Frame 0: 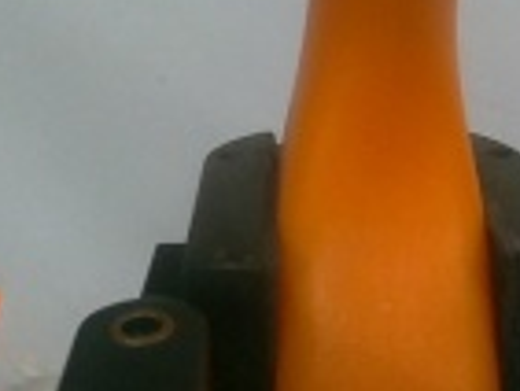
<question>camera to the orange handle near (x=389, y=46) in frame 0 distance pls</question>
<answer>9.9 centimetres</answer>
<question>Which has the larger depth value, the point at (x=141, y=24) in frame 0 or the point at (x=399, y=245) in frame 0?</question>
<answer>The point at (x=141, y=24) in frame 0</answer>
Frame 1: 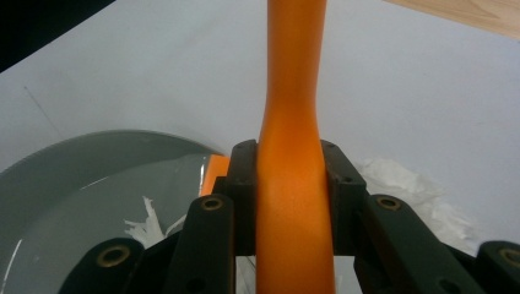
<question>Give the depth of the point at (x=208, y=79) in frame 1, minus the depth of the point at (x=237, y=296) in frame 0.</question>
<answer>16.0 centimetres</answer>
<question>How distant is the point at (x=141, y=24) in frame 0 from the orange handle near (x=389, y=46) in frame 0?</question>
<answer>13.2 centimetres</answer>
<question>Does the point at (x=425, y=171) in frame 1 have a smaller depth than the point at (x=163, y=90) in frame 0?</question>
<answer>Yes</answer>
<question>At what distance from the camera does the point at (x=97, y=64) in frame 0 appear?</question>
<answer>21.5 centimetres</answer>
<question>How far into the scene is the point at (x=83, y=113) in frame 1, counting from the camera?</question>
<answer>24.2 centimetres</answer>
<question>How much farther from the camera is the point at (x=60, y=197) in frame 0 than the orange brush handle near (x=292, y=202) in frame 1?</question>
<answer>12.3 centimetres</answer>
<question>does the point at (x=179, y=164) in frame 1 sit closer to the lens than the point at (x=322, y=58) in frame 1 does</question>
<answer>Yes</answer>
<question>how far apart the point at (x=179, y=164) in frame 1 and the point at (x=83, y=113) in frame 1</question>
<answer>12.0 centimetres</answer>
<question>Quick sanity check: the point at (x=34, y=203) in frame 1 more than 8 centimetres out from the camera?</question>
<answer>Yes</answer>
